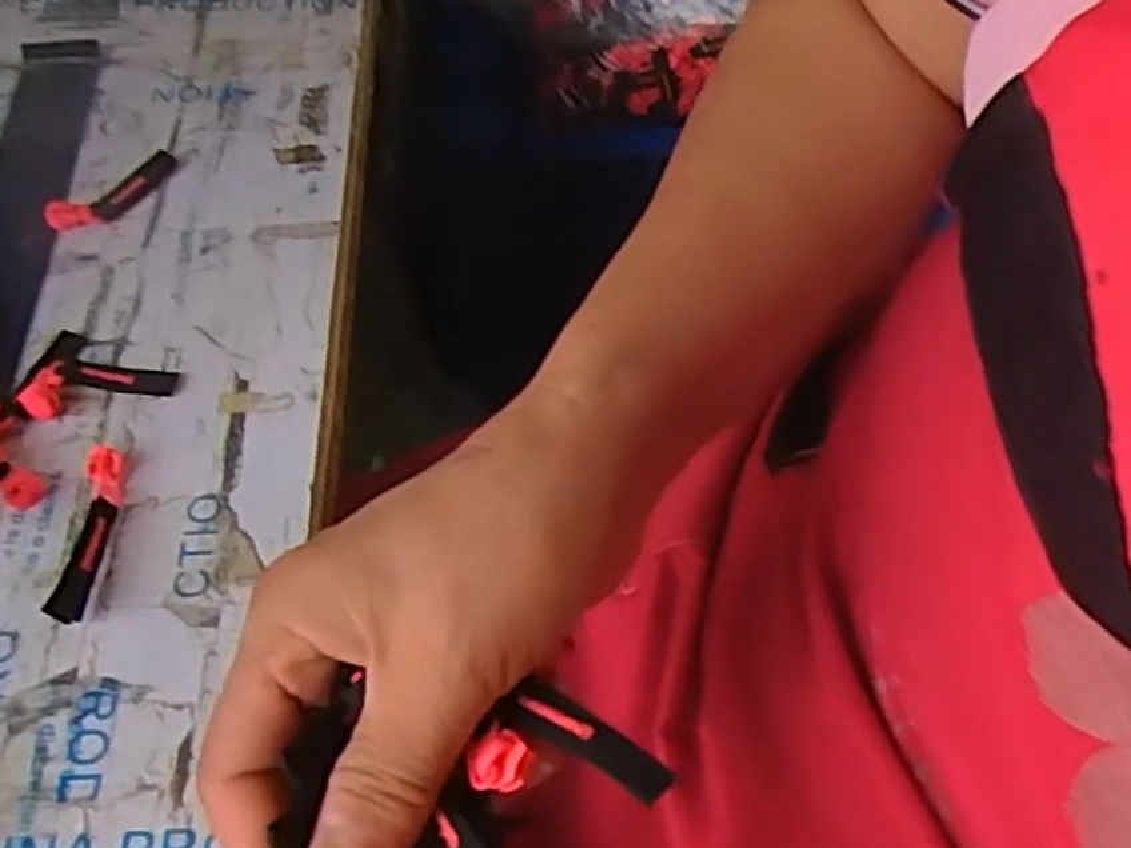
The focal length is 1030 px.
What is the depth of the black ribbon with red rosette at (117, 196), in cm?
47.2
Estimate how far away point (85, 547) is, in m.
0.36
